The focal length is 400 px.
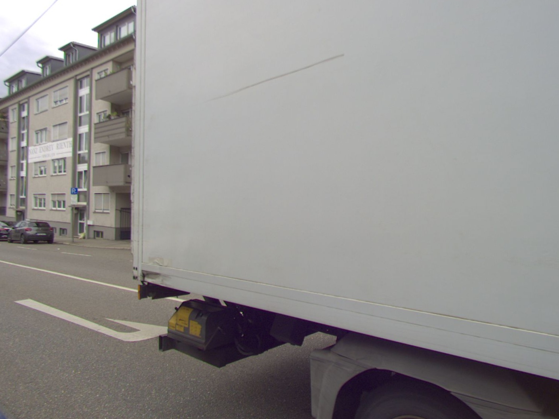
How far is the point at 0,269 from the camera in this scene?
11701mm

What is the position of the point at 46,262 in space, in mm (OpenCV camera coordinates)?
(-8195, 1765, 13768)

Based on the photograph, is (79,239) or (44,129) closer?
(79,239)

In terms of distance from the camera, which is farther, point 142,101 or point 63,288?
point 63,288

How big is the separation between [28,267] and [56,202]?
23391 millimetres

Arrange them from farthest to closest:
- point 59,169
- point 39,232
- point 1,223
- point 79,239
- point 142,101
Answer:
point 1,223 → point 59,169 → point 79,239 → point 39,232 → point 142,101

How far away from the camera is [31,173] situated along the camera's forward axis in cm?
3626

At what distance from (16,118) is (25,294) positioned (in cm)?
3948

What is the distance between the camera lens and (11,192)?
130 feet

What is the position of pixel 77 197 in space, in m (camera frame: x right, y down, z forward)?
(-13.58, -0.76, 26.09)

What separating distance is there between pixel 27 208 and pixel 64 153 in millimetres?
9084

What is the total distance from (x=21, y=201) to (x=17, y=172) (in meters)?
2.78

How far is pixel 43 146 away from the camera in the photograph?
34.3m

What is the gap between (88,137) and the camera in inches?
1218

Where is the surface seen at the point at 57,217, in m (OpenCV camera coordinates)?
(-18.29, 0.63, 32.20)

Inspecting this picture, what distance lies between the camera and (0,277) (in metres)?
9.98

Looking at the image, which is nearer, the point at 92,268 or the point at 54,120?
the point at 92,268

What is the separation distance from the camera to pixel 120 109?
10.3 ft

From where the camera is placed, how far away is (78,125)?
1196 inches

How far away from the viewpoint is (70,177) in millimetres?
30608

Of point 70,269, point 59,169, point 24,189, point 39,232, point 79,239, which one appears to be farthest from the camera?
point 24,189

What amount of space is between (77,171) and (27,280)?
77.1 ft

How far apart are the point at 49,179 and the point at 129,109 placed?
3549 centimetres
